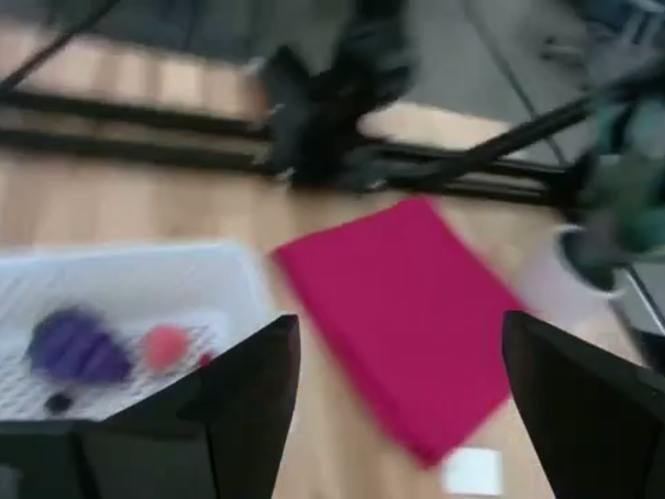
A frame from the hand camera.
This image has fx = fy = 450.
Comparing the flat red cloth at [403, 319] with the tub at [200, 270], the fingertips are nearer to the tub.
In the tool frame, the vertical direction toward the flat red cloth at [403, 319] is down.
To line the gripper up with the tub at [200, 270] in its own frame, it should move 12.6 cm left and 6.8 cm down.
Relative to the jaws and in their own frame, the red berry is 14.9 cm left, 11.6 cm down and 18.2 cm forward.
